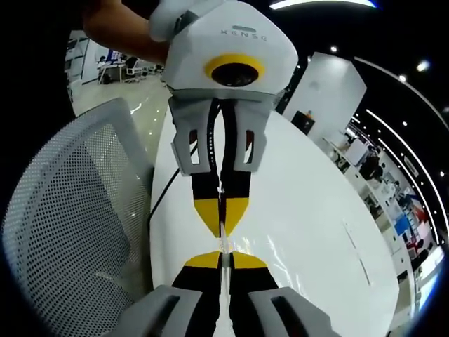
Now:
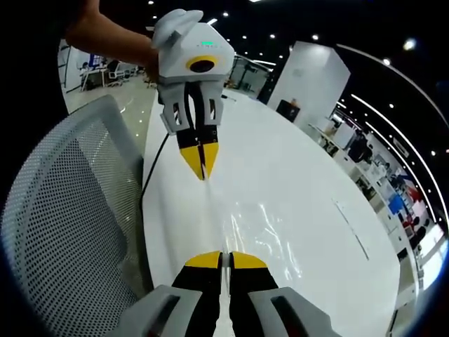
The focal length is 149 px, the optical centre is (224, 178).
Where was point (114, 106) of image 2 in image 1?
[125, 110]
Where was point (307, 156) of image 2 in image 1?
[320, 173]
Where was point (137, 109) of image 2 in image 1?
[153, 108]
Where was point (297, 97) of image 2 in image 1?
[313, 109]
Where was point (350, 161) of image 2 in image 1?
[360, 178]
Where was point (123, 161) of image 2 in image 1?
[132, 168]
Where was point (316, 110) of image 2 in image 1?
[330, 124]
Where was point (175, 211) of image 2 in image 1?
[183, 227]
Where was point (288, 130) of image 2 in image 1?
[302, 144]
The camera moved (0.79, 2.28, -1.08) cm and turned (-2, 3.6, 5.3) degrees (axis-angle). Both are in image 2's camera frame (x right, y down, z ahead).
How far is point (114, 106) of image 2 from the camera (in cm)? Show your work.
Match in image 1: (125, 110)
Lens distortion: too large to triangulate
Depth ≈ 21.7 cm
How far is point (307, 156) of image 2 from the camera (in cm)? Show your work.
Match in image 1: (320, 173)
Lens distortion: too large to triangulate
Depth ≈ 67.4 cm
